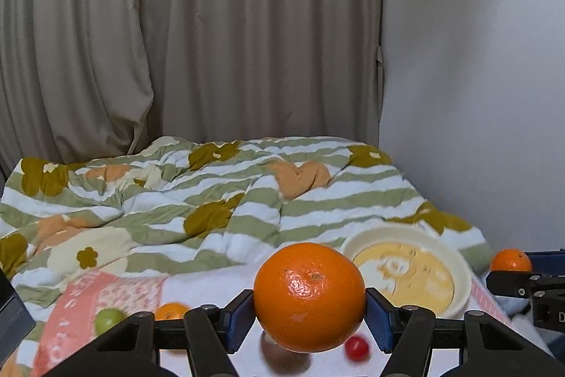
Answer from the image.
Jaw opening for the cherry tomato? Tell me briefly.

Best guess: 0.031m.

